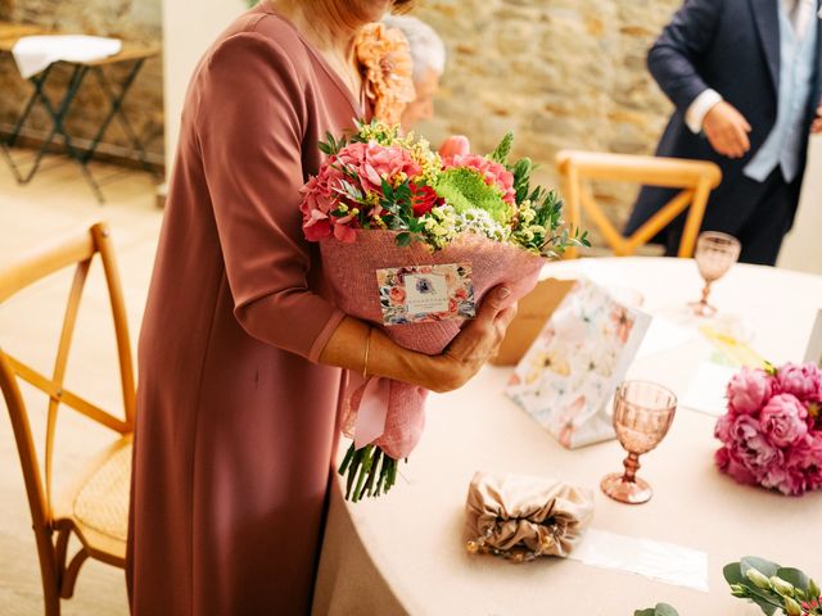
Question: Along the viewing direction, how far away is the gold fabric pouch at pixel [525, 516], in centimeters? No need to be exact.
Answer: 167

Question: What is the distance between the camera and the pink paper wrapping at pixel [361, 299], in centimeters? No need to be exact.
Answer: 162

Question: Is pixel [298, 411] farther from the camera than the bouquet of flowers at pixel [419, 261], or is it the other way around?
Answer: pixel [298, 411]

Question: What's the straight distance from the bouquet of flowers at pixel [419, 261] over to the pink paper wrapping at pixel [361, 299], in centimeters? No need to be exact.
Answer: 10

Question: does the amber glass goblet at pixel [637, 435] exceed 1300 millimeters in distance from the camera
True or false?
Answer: True

